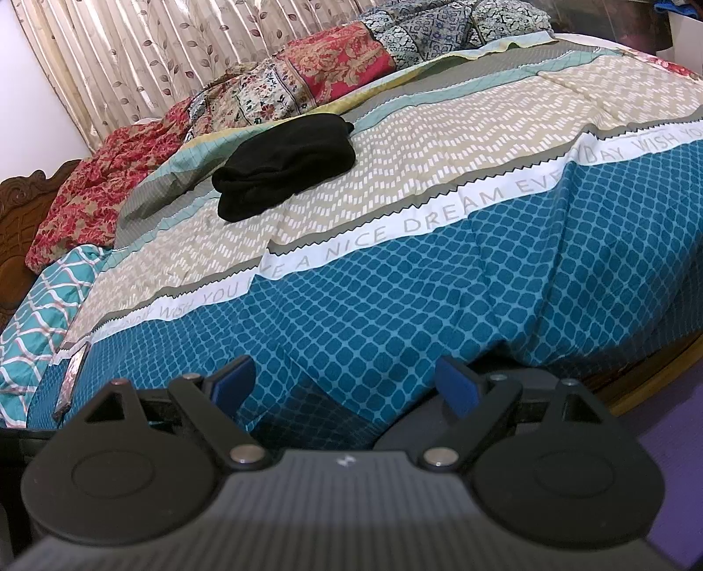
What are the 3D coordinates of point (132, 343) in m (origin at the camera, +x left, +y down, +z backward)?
(0.265, 0.078, -0.344)

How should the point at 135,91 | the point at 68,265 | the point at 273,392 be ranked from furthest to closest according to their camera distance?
the point at 135,91 > the point at 68,265 > the point at 273,392

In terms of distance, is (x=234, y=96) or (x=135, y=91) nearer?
(x=234, y=96)

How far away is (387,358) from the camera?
0.177 meters

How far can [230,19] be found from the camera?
3.189 ft

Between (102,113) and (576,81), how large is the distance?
1780 millimetres

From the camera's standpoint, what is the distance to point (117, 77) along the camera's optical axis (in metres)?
1.012

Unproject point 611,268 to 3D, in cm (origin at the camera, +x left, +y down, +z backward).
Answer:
(-15.8, -0.8, -14.1)

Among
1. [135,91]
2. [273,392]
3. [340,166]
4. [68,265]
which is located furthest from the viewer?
[135,91]

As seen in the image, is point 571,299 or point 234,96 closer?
point 571,299

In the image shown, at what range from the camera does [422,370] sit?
164 mm

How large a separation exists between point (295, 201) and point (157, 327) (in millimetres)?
243

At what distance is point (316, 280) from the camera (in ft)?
0.873

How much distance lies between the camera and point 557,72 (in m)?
0.358

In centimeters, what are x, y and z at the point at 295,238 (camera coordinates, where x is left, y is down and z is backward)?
(5.0, -4.7, -34.6)

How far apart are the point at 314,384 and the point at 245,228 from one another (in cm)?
31.0

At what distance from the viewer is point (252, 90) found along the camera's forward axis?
0.735m

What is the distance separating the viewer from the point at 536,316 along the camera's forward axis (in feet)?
0.484

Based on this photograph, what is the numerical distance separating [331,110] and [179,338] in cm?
56.7

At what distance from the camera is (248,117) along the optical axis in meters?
0.725

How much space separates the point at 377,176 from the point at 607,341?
0.958ft

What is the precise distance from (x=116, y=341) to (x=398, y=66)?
0.827 m
